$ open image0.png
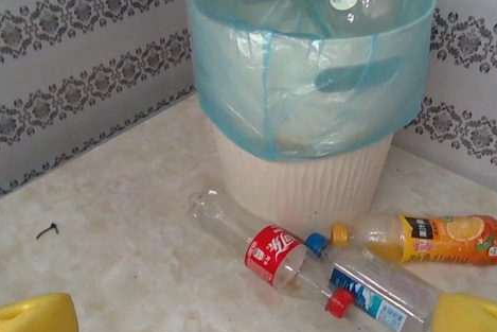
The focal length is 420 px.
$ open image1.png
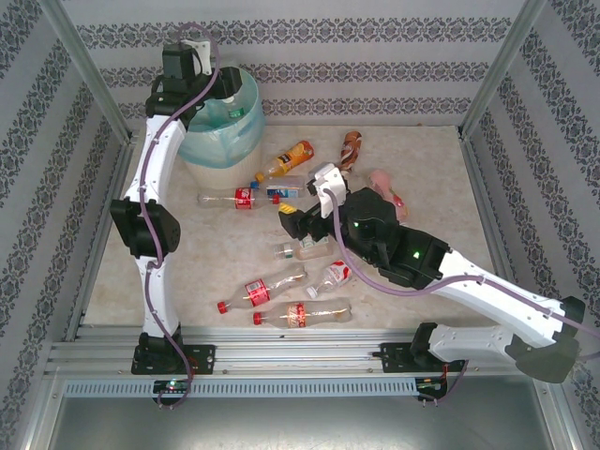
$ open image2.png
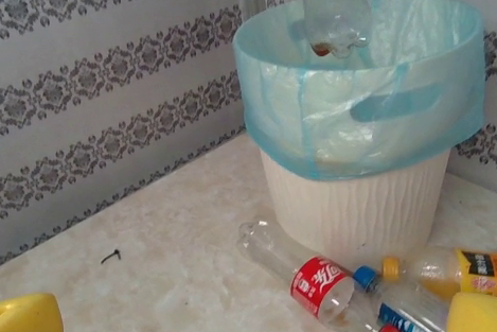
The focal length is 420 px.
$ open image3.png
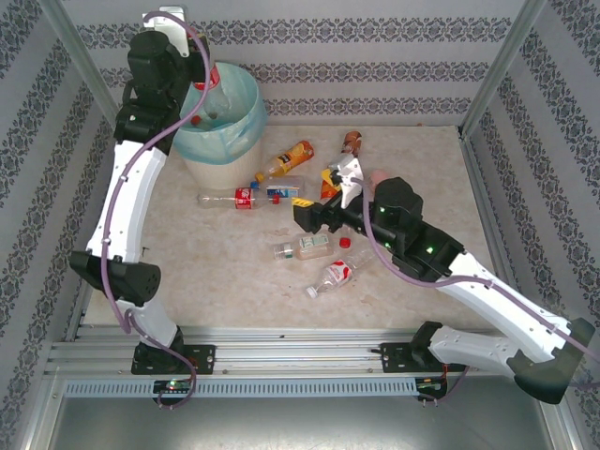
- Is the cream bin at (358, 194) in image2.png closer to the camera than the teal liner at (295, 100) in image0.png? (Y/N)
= N
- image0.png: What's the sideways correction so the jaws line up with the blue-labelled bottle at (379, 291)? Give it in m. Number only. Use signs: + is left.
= -0.138
